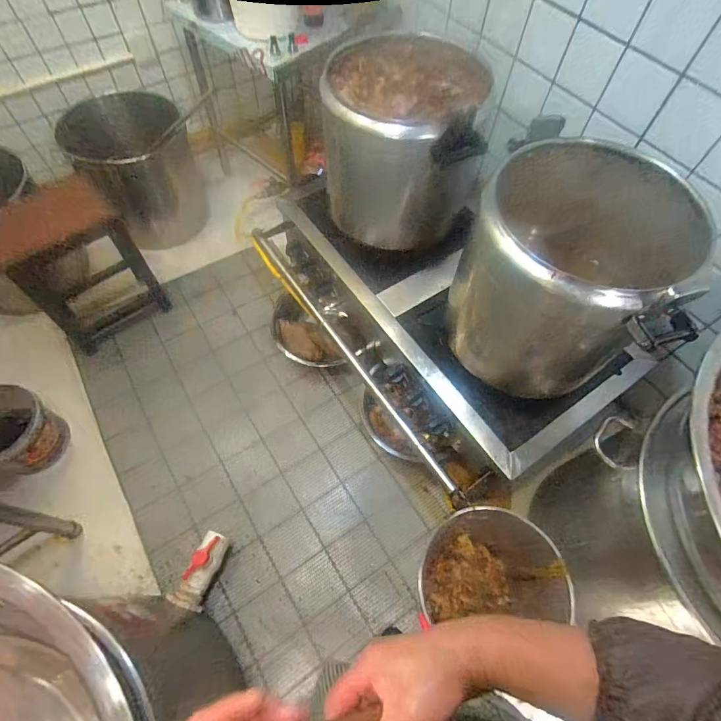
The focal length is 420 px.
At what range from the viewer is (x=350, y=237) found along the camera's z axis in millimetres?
1368

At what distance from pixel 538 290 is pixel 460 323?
0.35 meters

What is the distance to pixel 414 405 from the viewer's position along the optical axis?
1.21 metres

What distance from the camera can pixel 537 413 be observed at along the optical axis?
115.3cm

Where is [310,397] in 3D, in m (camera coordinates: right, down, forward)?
(-0.184, 0.136, 1.527)

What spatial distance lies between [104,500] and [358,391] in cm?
92.3

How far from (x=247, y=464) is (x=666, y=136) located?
1.55 metres

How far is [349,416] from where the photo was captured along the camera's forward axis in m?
1.52

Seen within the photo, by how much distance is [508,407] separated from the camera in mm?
1169

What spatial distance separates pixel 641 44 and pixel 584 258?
513 millimetres

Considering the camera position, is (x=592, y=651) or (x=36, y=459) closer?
(x=592, y=651)

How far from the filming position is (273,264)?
58.39 inches

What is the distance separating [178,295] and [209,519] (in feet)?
3.05

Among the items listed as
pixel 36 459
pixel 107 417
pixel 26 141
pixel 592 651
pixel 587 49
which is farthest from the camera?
pixel 26 141

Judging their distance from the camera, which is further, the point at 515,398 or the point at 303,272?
the point at 303,272

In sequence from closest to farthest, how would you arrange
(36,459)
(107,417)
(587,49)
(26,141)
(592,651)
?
1. (592,651)
2. (587,49)
3. (36,459)
4. (107,417)
5. (26,141)

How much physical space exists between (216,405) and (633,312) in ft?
4.37

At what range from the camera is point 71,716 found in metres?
0.66

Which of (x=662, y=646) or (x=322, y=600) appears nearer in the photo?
(x=662, y=646)

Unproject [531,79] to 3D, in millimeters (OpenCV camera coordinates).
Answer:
(525, -866, 1288)

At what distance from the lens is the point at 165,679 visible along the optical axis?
1.05 m

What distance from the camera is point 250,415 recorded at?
1.54 metres

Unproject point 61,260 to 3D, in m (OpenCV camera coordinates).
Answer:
(-1.096, -0.365, 1.533)
